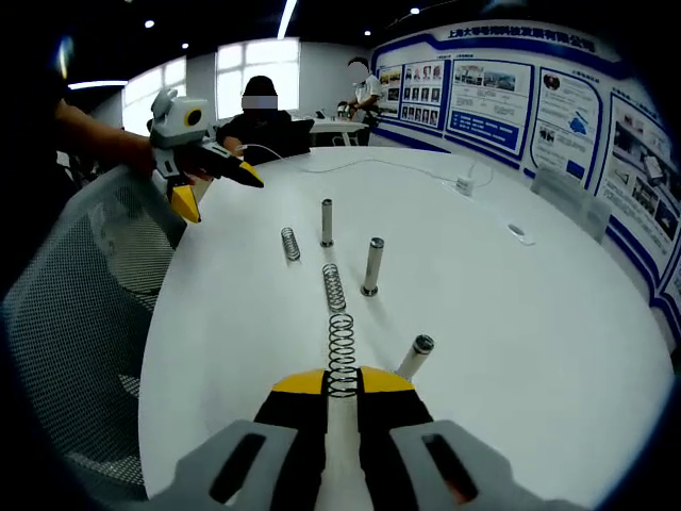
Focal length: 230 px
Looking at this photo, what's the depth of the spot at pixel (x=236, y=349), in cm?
15.9 centimeters

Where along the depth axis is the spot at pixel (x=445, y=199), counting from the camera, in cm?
42.5 centimeters

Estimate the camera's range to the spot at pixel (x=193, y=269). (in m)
0.228 meters

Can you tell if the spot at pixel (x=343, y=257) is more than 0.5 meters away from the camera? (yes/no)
No

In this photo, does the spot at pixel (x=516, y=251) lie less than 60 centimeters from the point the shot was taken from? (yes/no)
Yes

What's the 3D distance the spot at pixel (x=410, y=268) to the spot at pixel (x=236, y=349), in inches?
7.7 inches

